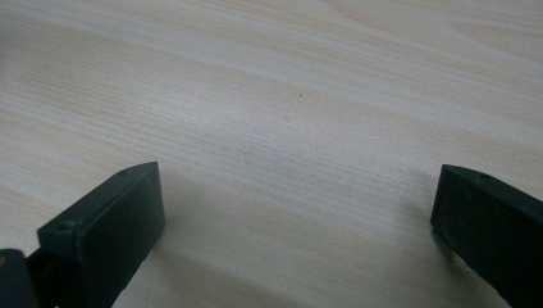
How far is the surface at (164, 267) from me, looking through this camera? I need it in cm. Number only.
9.5
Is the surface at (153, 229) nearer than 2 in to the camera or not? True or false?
false
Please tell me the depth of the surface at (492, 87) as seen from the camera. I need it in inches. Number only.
5.2
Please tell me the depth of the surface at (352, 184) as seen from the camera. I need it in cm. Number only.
11.0
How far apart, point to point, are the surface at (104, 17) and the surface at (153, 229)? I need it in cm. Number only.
13.5
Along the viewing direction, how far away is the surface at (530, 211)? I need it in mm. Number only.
60
